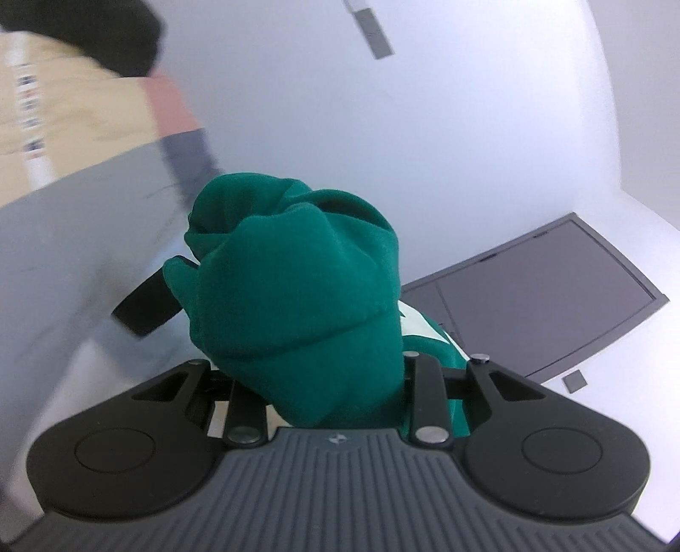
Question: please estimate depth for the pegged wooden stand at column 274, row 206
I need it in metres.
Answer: I'd need a view that shows the pegged wooden stand, and this one doesn't.

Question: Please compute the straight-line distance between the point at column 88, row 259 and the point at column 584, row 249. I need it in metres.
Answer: Approximately 2.29 metres.

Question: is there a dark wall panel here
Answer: Yes.

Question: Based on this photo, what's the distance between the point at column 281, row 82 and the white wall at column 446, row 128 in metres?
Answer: Approximately 0.85 metres.

